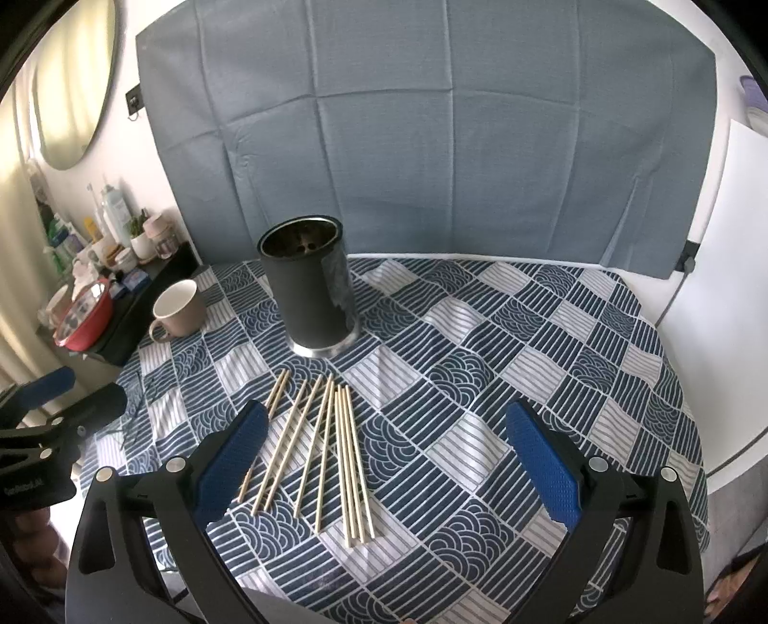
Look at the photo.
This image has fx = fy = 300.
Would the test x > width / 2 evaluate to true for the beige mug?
no

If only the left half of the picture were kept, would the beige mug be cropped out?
no

